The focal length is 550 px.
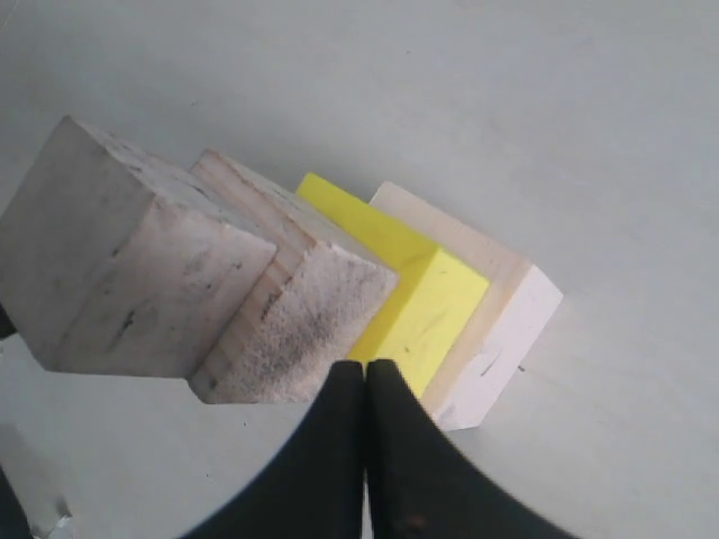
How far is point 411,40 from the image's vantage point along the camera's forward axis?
36.1 cm

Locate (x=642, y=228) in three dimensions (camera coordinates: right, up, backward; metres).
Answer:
(0.139, 0.009, -0.273)

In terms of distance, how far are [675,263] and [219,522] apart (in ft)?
0.85

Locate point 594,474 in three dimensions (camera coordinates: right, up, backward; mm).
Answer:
(110, -106, -260)

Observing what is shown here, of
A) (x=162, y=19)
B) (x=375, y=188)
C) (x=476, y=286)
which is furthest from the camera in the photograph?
(x=162, y=19)

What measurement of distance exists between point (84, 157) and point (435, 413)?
16.2 cm

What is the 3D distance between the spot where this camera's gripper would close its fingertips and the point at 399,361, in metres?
0.07

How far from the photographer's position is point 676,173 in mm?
271

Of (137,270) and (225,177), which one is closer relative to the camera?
(137,270)

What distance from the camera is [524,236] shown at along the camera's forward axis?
0.982 feet

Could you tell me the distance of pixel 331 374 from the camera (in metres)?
0.11

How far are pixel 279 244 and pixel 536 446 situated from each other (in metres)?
0.20

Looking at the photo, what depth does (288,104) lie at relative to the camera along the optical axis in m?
0.40

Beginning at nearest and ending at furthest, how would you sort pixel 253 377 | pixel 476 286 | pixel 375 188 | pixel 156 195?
pixel 156 195 → pixel 253 377 → pixel 476 286 → pixel 375 188

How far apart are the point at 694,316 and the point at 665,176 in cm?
6.8

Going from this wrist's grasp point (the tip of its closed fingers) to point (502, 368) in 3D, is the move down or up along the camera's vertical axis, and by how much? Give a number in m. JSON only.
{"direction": "down", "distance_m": 0.024}

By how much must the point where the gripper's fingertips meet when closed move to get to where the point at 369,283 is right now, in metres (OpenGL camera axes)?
(0.002, 0.023, -0.037)

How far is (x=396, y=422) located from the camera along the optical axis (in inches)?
3.52

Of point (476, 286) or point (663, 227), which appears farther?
point (663, 227)

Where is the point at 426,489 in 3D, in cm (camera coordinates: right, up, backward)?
(0.9, -3.1, -7.1)

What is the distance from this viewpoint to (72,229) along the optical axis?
10.8 centimetres

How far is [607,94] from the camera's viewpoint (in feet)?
0.97

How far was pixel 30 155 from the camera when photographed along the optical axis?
1.792 ft

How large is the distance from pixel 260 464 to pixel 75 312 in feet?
0.90

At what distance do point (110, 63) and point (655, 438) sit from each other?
51.6 centimetres

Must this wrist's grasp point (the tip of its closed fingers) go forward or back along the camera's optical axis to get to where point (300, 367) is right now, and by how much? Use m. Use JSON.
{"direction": "forward", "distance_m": 0.035}

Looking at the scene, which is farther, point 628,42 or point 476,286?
point 628,42
